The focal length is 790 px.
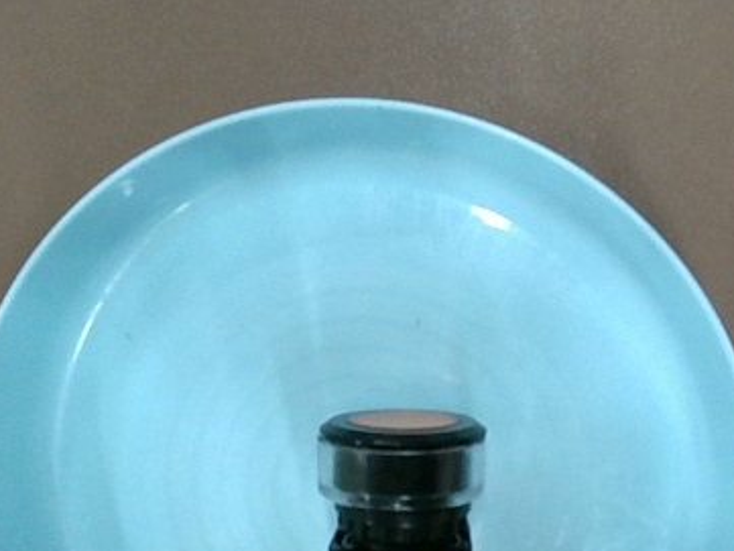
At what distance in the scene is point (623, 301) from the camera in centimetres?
17.7

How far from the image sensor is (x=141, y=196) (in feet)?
0.611

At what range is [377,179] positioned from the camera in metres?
0.185

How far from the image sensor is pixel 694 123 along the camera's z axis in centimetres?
18.3

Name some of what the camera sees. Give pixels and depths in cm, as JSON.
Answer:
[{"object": "blue plate", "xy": [177, 375], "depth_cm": 19.7}, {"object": "switch", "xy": [405, 513], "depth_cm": 13.7}]

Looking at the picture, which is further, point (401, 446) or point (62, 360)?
point (62, 360)

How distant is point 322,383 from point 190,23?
9.1cm

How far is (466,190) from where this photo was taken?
7.15 inches

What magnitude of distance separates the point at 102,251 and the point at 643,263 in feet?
0.406

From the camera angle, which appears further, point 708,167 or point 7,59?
point 7,59

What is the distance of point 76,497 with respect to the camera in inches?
7.93

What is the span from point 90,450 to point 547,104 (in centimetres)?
14.0

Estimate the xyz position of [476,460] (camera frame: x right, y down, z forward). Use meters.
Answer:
(0.021, 0.035, 0.145)

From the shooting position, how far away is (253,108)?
198mm

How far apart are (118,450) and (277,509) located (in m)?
0.042

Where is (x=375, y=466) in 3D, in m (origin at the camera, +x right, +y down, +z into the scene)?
(0.001, 0.034, 0.138)

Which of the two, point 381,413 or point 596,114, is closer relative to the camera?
point 381,413

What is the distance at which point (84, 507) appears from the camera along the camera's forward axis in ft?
0.661
